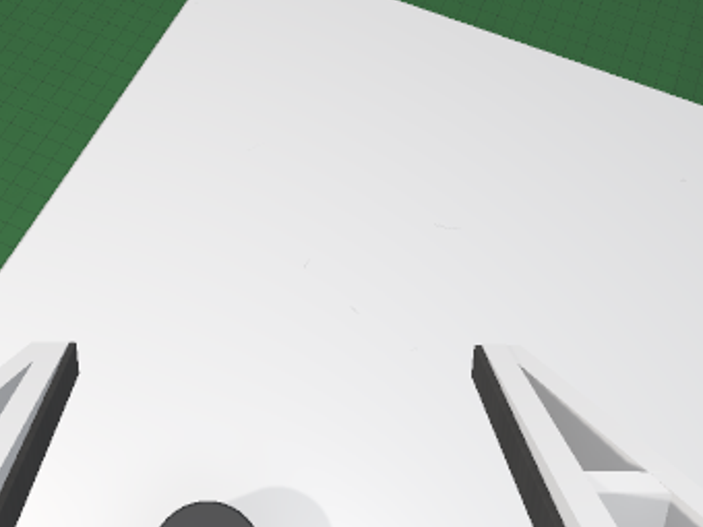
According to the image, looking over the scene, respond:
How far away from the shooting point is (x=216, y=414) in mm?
392

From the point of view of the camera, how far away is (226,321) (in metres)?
0.415

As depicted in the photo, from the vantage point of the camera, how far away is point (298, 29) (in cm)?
51.2

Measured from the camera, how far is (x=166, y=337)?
40.7 cm

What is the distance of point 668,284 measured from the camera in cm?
45.9

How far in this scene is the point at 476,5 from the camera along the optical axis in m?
1.509

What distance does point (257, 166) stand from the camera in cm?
46.1

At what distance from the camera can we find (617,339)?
43.9cm

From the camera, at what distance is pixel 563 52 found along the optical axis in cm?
147.9
